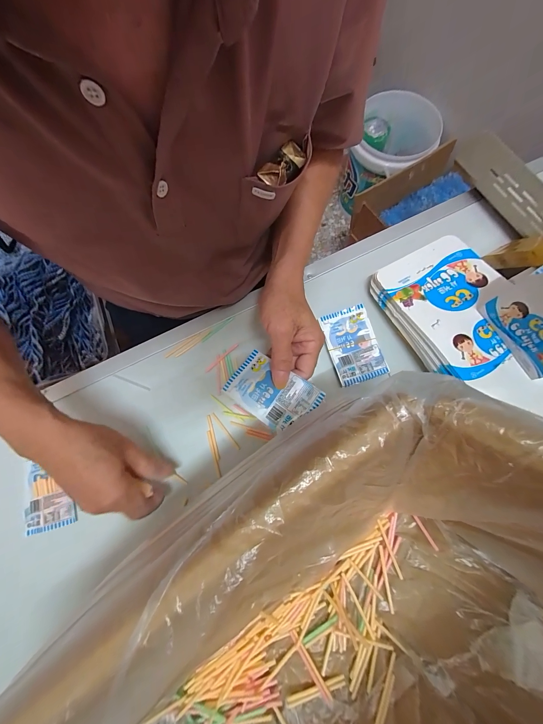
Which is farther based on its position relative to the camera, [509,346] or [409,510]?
[509,346]

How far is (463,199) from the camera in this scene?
0.438 metres

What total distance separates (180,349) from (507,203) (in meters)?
0.527

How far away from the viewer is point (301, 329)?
29.1cm

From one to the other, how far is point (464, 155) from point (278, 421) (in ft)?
1.646

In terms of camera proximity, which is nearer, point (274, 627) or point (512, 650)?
point (512, 650)

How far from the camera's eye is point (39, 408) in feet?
0.841

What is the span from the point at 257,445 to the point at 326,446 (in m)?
0.229

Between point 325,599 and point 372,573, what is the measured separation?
6.2cm

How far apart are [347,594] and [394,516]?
0.101 metres

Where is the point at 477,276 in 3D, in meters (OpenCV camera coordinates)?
(0.276, -0.115, 0.353)

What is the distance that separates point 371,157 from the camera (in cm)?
92.6

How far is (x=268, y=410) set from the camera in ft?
0.960

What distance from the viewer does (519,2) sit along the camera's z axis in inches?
32.37

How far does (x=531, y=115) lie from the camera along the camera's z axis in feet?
2.501

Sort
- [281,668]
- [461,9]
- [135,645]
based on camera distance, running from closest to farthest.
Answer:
[135,645]
[281,668]
[461,9]

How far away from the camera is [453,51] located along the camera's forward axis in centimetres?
101.8

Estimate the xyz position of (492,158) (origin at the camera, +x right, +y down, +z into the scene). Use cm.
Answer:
(31.7, -29.2, 37.8)

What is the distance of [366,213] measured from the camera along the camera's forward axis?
2.499ft

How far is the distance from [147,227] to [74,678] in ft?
0.906

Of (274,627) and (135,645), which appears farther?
(274,627)

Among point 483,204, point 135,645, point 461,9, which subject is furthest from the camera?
point 461,9

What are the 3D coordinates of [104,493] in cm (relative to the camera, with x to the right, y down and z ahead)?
(-16.4, 12.9, 25.9)
